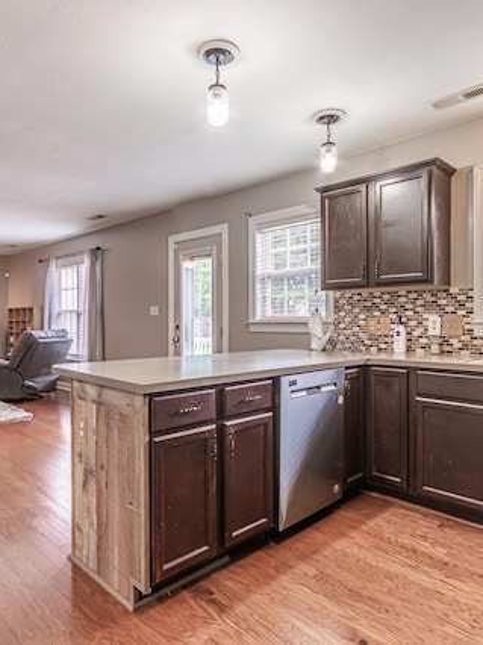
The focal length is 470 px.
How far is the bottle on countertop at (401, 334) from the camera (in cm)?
337.5
